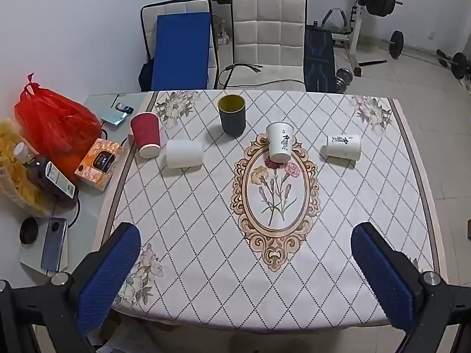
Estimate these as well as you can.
Suppose the red cup near [146, 134] is centered in the frame; which way should the camera turn to center the phone instead, left or right?
Left

To reach the red bag near [53, 119] from the image centre, should the gripper move towards or away from the image's right edge?
Away from

To make the red cup near [146, 134] bump the phone by a sideways shove, should the shove go rightward or leftward, as the camera sees it?
Leftward

